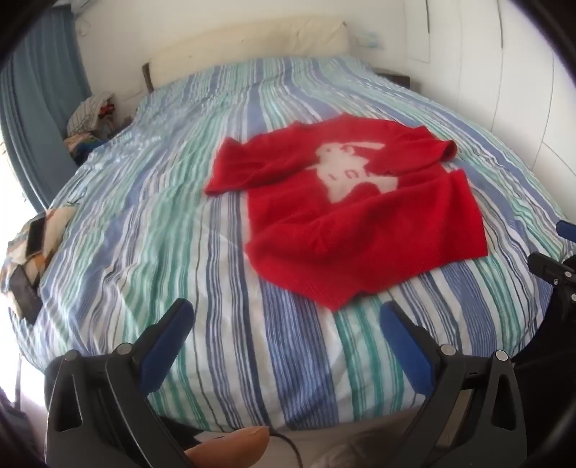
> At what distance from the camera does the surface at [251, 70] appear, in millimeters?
1166
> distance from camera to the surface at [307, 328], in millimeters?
188
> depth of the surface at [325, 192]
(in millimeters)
305
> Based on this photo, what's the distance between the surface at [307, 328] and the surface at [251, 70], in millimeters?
1556
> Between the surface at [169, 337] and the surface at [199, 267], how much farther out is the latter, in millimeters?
169
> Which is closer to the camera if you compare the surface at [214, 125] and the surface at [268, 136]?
surface at [268, 136]
